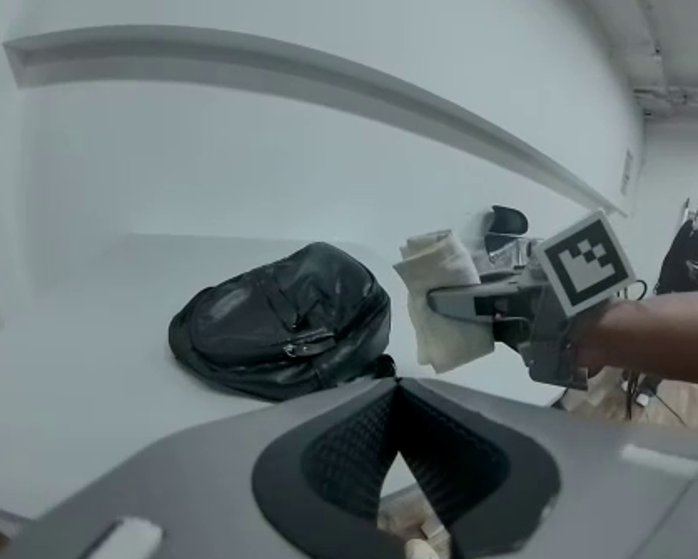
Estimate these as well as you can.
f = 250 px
Q: What's the range from the camera to the backpack seen at column 279, row 322?
A: ~375 millimetres
Q: When you look at this photo, can you tell me which of the two, pixel column 568, row 115 or pixel column 384, row 264, is positioned farther away from the camera that took it?
A: Pixel column 568, row 115
Q: how far away is the backpack seen at column 279, row 322 from pixel column 450, row 89
A: ~1156 millimetres
Q: does pixel column 399, row 47 exceed 2000 millimetres in distance from the camera
Yes or no?
A: No
Q: Estimate the distance that separates pixel column 500, row 252 and pixel column 239, row 214.
A: ~1288 millimetres
